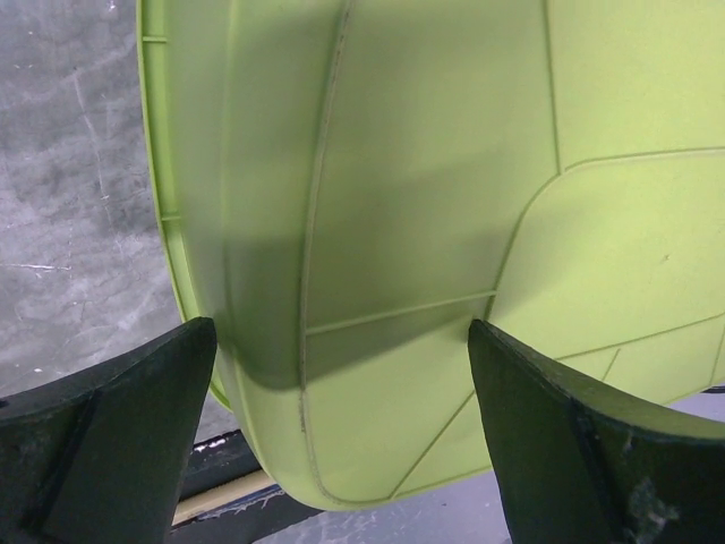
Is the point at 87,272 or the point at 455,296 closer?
the point at 455,296

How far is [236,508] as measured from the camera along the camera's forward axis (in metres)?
0.278

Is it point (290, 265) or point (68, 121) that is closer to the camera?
point (290, 265)

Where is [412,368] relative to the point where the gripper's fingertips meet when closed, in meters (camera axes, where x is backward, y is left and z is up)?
(0.000, -0.016, -0.013)

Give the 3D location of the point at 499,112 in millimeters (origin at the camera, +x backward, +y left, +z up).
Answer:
(-117, -36, 43)

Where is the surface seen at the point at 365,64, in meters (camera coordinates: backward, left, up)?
(-0.099, -0.001, 0.047)

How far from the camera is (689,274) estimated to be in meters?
0.187

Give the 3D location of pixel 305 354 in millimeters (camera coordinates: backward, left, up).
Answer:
(-130, 16, -23)

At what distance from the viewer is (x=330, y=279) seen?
12.1 centimetres

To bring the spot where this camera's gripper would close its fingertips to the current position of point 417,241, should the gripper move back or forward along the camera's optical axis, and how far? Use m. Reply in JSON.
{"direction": "back", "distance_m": 0.023}

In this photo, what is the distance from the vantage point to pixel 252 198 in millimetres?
114

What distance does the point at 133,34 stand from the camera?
0.433 ft

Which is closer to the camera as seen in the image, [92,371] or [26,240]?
[92,371]

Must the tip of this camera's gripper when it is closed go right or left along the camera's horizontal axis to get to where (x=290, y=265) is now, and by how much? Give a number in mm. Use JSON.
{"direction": "left", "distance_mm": 20}

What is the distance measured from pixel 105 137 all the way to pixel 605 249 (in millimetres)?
175

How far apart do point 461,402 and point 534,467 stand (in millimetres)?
70

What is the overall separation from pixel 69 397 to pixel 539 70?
0.128 metres

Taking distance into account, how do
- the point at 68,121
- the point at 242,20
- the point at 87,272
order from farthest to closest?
the point at 87,272 → the point at 68,121 → the point at 242,20

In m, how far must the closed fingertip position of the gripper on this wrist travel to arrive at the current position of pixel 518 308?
0.054

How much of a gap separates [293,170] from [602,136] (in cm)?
9.4

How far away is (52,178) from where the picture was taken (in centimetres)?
14.5

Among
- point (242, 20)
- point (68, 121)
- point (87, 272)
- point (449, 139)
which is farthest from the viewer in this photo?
point (87, 272)

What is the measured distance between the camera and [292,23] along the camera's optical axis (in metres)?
0.088

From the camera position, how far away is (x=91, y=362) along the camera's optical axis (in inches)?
7.44

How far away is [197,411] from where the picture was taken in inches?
4.89

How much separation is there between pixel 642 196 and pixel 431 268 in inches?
3.27

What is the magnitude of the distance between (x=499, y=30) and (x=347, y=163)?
0.161 ft
